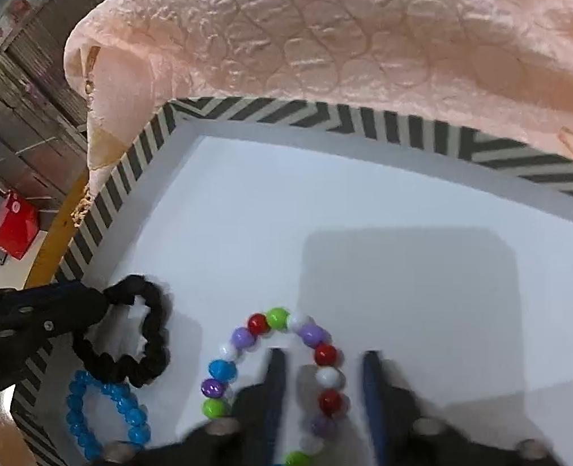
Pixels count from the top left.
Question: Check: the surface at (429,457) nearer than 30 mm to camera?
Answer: No

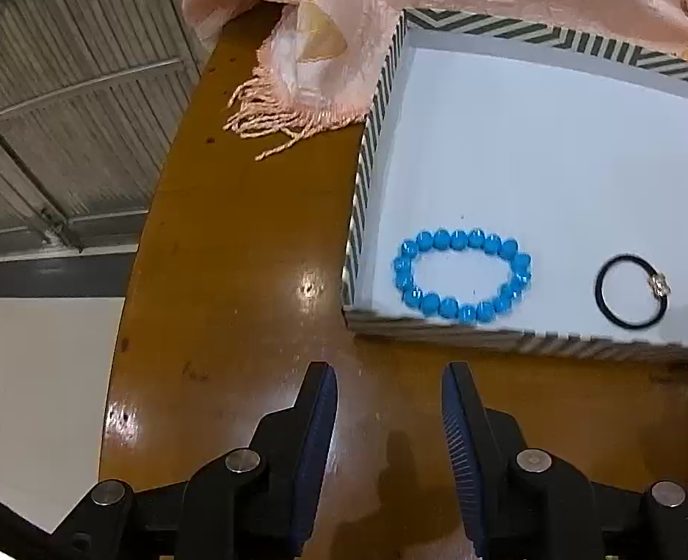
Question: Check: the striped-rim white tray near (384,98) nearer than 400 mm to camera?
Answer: Yes

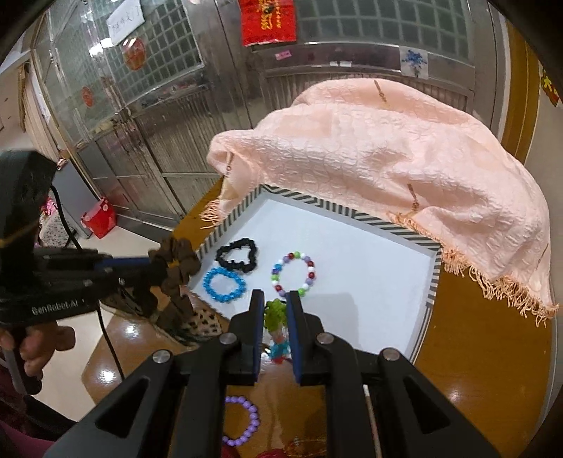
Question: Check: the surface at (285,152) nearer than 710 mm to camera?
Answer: Yes

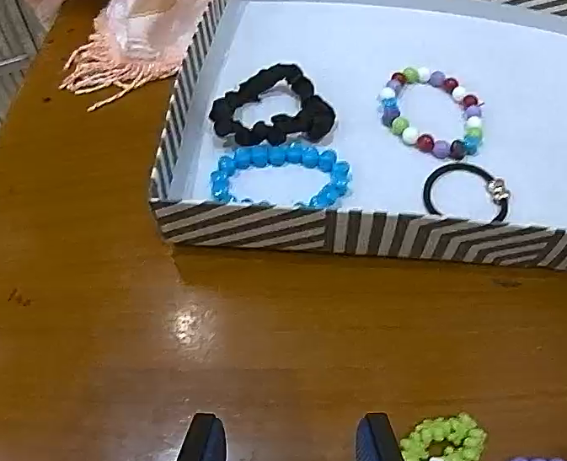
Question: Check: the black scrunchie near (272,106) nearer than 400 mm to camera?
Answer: Yes

